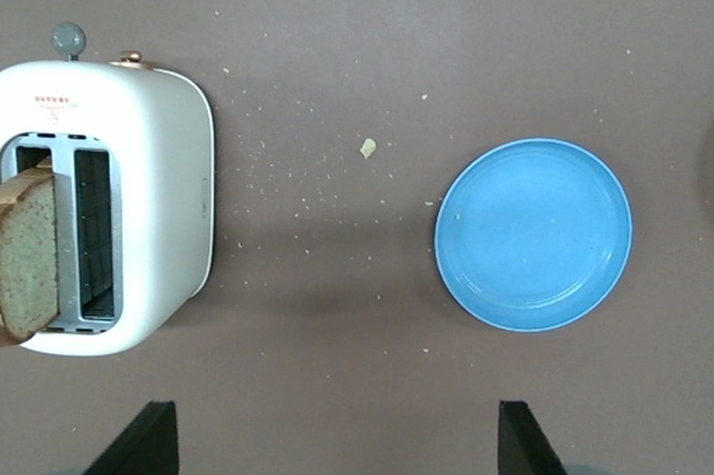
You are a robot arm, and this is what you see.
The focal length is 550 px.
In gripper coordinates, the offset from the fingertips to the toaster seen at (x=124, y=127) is one hundred sixty-seven millimetres to the left, ninety-nine millimetres up and two hundred twenty-nine millimetres forward.
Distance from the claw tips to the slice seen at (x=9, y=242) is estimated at two hundred eighty-six millimetres.
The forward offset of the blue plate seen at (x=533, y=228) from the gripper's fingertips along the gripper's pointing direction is three hundred ninety-nine millimetres.
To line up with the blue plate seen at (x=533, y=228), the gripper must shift right.
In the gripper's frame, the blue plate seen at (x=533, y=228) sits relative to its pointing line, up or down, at five millimetres up.
